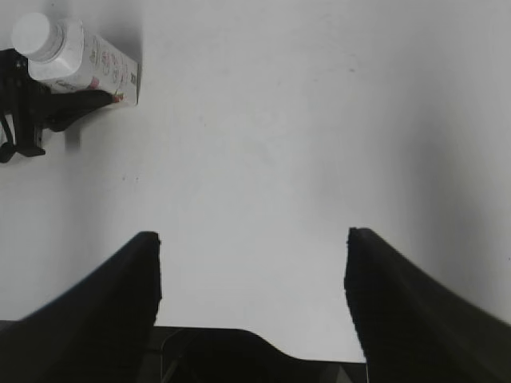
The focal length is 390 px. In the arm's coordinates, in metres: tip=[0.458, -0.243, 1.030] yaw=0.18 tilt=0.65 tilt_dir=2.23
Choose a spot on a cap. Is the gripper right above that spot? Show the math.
Cap: pixel (33, 33)
Going straight down, the gripper lands at: (340, 238)
Offset right in the picture: about -0.232 m
Offset up in the picture: about 0.173 m
Picture right, in the arm's axes = (cos(yaw), sin(yaw)) = (cos(0.18), sin(0.18)) = (0.984, 0.179)
Picture up, in the arm's axes = (-sin(yaw), cos(yaw)) = (-0.179, 0.984)
Move = offset right * picture right + offset up * picture up = -0.232 * (0.984, 0.179) + 0.173 * (-0.179, 0.984) = (-0.259, 0.129) m
Target = tip + move = (0.458, -0.243) + (-0.259, 0.129) = (0.199, -0.114) m
Distance to move = sqrt((-0.259)^2 + 0.129^2) = 0.289 m
Lined up (within 0.02 m)? 0.289 >= 0.02, so no
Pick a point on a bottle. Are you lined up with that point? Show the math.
Bottle: pixel (84, 55)
Going straight down, the gripper lands at: (340, 238)
Offset right in the picture: about -0.203 m
Offset up in the picture: about 0.162 m
Picture right, in the arm's axes = (cos(yaw), sin(yaw)) = (cos(0.18), sin(0.18)) = (0.984, 0.179)
Picture up, in the arm's axes = (-sin(yaw), cos(yaw)) = (-0.179, 0.984)
Move = offset right * picture right + offset up * picture up = -0.203 * (0.984, 0.179) + 0.162 * (-0.179, 0.984) = (-0.229, 0.123) m
Target = tip + move = (0.458, -0.243) + (-0.229, 0.123) = (0.229, -0.120) m
Distance to move = sqrt((-0.229)^2 + 0.123^2) = 0.260 m
Lined up (within 0.02 m)? 0.260 >= 0.02, so no
